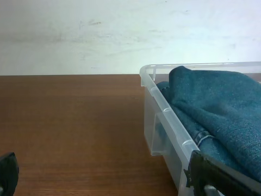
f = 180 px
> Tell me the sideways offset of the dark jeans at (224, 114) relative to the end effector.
0.132 m right
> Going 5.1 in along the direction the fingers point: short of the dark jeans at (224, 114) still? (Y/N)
N
